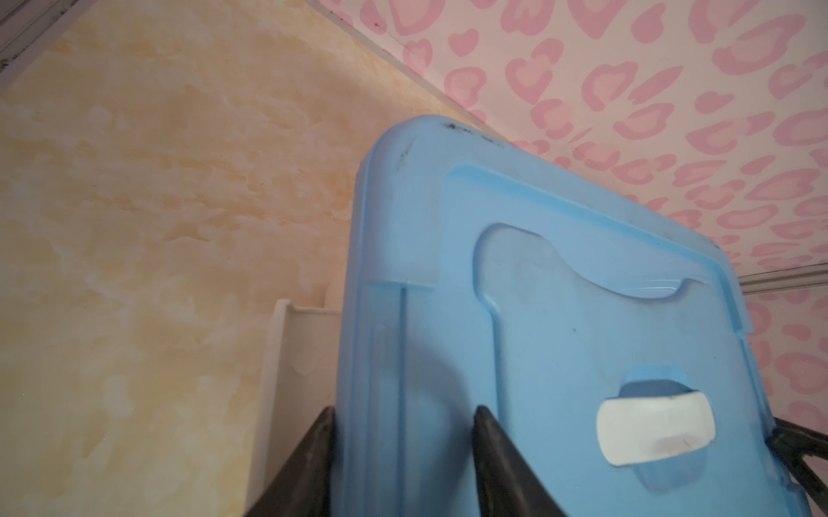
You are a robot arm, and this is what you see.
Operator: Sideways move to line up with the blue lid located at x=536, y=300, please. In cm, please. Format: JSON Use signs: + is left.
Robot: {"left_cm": -6.0}
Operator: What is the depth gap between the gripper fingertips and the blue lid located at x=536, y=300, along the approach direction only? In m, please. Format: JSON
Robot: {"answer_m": 0.044}
